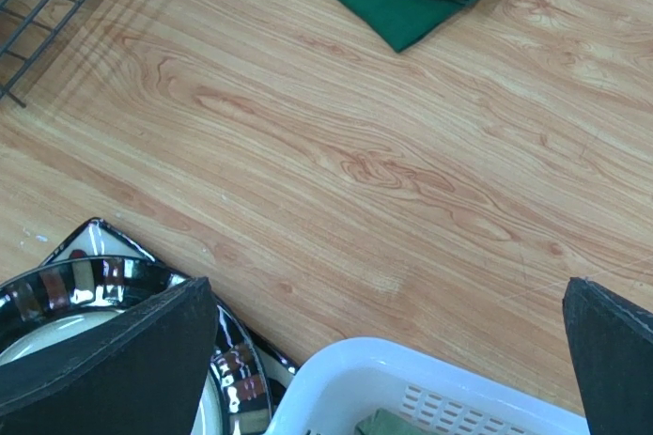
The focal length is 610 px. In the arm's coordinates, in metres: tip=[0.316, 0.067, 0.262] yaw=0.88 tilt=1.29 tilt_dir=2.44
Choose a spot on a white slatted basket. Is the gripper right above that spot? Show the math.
White slatted basket: pixel (365, 375)
Spot straight below the gripper: (386, 389)
Gap right in the picture ~ -0.010 m
Gap up in the picture ~ 0.006 m
Picture right, in the arm's axes = (cos(yaw), sin(yaw)) = (cos(0.88), sin(0.88)) = (0.637, 0.771)
Picture up, in the arm's axes = (-sin(yaw), cos(yaw)) = (-0.771, 0.637)
Move = gap right * picture right + gap up * picture up = -0.010 * (0.637, 0.771) + 0.006 * (-0.771, 0.637) = (-0.011, -0.004) m
New position = tip + move = (0.316, 0.067) + (-0.011, -0.004) = (0.305, 0.063) m
Distance to move = sqrt((-0.011)**2 + (-0.004)**2) = 0.012 m
Lined up (within 0.02 m)? 0.012 < 0.02, so yes
